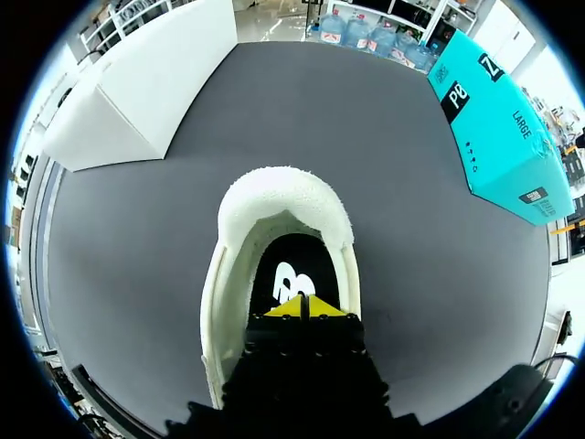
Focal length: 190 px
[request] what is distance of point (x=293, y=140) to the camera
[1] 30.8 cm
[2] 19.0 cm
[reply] [2] 19.0 cm
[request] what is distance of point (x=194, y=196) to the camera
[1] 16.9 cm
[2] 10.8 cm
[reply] [1] 16.9 cm
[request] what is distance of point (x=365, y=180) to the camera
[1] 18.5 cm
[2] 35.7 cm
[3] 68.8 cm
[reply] [1] 18.5 cm
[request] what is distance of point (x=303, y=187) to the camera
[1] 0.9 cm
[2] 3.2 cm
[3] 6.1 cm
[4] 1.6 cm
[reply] [3] 6.1 cm
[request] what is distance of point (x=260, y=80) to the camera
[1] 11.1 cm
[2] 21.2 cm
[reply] [2] 21.2 cm
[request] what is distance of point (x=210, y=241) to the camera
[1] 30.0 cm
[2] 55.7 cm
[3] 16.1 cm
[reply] [3] 16.1 cm
